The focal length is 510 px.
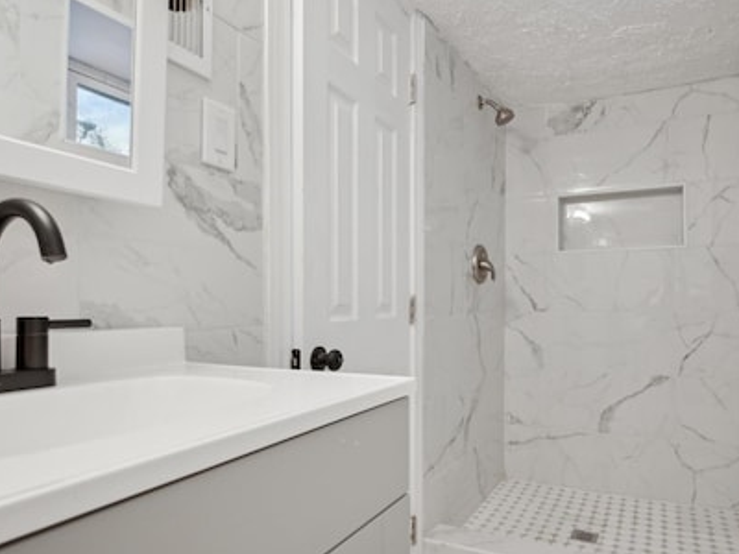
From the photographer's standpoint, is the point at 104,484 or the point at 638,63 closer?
the point at 104,484

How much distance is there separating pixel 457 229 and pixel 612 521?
1485 millimetres

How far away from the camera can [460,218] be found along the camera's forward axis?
2281 millimetres

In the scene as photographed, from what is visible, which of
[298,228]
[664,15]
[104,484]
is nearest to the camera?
[104,484]

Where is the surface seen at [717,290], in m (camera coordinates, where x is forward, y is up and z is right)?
(2.27, -0.07, 1.70)

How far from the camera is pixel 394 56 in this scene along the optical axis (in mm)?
1778

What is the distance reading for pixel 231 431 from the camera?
1.65ft

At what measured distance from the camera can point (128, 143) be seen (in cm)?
96

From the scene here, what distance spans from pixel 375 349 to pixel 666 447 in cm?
175

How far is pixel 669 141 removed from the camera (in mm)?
2402

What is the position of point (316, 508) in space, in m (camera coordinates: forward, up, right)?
(0.61, -0.27, -0.06)

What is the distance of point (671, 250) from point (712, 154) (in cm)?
50

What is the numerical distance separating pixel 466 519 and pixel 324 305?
55.5 inches

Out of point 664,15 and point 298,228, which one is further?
point 664,15

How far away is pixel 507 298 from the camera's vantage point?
279 cm

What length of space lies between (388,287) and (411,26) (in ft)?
3.24

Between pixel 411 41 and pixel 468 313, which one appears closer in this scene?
pixel 411 41

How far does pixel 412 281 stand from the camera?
6.05 ft

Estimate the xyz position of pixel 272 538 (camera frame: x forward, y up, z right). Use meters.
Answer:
(0.54, -0.27, -0.10)

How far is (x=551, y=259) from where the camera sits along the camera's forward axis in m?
2.68

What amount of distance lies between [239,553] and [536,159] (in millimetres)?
2639

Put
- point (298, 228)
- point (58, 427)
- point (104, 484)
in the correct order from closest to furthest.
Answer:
point (104, 484)
point (58, 427)
point (298, 228)

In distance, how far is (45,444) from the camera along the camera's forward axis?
71 centimetres
